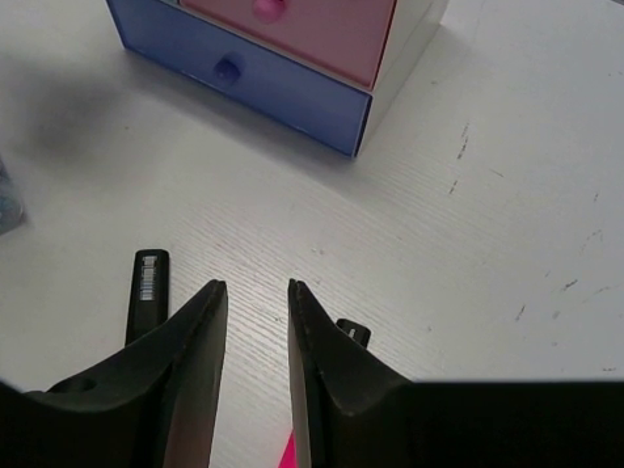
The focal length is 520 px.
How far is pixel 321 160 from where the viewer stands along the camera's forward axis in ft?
1.32

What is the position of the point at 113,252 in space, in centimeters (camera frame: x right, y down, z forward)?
(-14.4, 1.3, 36.3)

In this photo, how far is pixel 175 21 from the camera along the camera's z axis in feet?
1.21

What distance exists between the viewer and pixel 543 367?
0.35 metres

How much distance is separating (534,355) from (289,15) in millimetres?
271

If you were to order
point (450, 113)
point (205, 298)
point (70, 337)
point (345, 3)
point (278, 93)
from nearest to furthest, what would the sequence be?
point (205, 298)
point (345, 3)
point (70, 337)
point (278, 93)
point (450, 113)

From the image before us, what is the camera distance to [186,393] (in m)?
0.09

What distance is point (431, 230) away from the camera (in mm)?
385

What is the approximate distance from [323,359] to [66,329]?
304mm

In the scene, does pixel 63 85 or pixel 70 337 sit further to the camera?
pixel 63 85

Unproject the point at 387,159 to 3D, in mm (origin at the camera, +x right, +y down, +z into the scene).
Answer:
(59, -59, 408)

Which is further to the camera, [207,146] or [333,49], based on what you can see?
[207,146]

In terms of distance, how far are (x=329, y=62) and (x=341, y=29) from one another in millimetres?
30

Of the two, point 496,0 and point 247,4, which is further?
point 496,0

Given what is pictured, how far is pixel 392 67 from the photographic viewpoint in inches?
13.64

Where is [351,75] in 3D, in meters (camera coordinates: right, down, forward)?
(0.024, -0.099, 0.321)

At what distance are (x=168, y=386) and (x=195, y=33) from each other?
343mm

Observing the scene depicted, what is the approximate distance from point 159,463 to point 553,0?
1.793ft

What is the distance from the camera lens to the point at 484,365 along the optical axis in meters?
0.35

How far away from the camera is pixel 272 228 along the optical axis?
0.38 m

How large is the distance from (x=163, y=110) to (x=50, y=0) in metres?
0.17

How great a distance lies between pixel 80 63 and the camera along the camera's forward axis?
430mm

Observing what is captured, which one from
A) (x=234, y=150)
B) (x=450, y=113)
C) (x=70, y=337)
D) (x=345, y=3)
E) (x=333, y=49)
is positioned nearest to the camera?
(x=345, y=3)
